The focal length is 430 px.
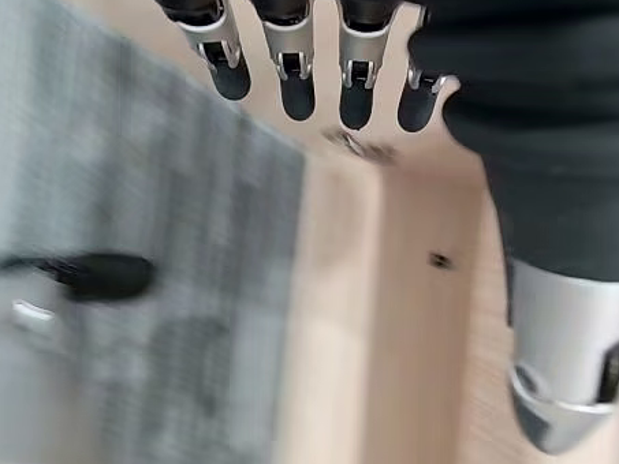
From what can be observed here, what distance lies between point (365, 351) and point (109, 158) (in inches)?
17.97

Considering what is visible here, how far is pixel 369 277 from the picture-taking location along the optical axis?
0.659m

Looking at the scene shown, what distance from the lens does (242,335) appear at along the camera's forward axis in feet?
2.142

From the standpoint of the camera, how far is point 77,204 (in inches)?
21.77

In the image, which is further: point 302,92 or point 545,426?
point 302,92

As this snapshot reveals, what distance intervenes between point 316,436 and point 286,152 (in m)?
0.432

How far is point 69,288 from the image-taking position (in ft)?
1.812

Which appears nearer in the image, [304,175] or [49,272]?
[49,272]

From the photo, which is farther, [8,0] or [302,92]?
[8,0]

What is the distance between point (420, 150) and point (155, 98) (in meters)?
0.356

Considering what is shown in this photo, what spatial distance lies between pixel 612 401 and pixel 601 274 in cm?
2.9

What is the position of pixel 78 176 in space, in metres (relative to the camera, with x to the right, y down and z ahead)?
(-0.290, -0.070, 0.552)

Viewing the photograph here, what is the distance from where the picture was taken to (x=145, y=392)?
601mm

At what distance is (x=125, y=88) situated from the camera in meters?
0.565

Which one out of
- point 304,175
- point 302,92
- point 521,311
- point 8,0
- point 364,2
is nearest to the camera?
point 521,311

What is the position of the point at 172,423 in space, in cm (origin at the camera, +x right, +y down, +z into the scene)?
(-19.2, 27.0, 61.9)

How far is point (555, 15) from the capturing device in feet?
0.152

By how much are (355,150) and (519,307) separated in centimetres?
54.9

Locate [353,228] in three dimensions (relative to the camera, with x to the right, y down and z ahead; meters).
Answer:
(0.066, -0.006, 0.640)

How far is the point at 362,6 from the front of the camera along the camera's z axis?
0.386 feet

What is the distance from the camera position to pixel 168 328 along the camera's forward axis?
1.996 feet

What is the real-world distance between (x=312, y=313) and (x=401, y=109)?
0.535m

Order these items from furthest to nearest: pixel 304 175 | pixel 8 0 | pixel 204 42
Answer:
pixel 304 175
pixel 8 0
pixel 204 42
